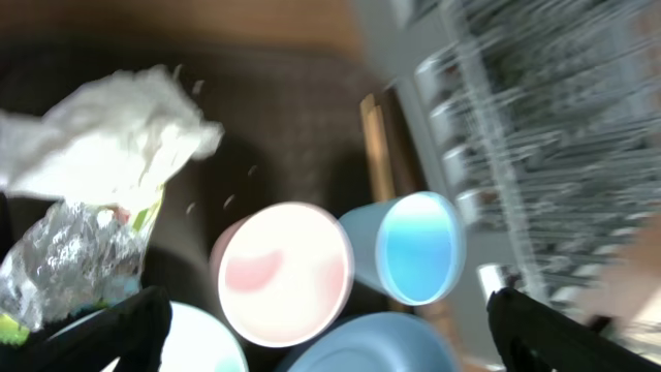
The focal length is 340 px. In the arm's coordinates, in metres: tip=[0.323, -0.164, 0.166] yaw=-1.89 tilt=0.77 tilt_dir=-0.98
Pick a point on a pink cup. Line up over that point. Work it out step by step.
Pink cup: pixel (285, 273)
Spot straight below the gripper: (210, 256)
Error right in the image ≈ 0.041 m
Error up in the image ≈ -0.009 m
Image right, in the arm's axes = (cos(yaw), sin(yaw)) = (cos(-1.89), sin(-1.89)) = (-0.314, -0.949)
Image up, in the arm's axes = (-sin(yaw), cos(yaw)) = (0.949, -0.314)
Move = error right × image right + error up × image up = 0.041 × (-0.314, -0.949) + (-0.009) × (0.949, -0.314) = (-0.021, -0.036) m
New position = tip + move = (0.323, -0.164) + (-0.021, -0.036) = (0.302, -0.200) m
Length of the move = √((-0.021)² + (-0.036)²) = 0.042 m
Already lined up (within 0.02 m)? 0.042 ≥ 0.02, so no
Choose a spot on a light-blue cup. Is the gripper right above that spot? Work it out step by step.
Light-blue cup: pixel (405, 231)
Spot straight below the gripper: (210, 256)
Error right in the image ≈ 0.141 m
Error up in the image ≈ 0.018 m
Image right, in the arm's axes = (cos(yaw), sin(yaw)) = (cos(-1.89), sin(-1.89)) = (-0.314, -0.949)
Image up, in the arm's axes = (-sin(yaw), cos(yaw)) = (0.949, -0.314)
Move = error right × image right + error up × image up = 0.141 × (-0.314, -0.949) + 0.018 × (0.949, -0.314) = (-0.027, -0.139) m
New position = tip + move = (0.323, -0.164) + (-0.027, -0.139) = (0.296, -0.303) m
Length of the move = √((-0.027)² + (-0.139)²) = 0.142 m
Lined up (within 0.02 m)? 0.142 ≥ 0.02, so no
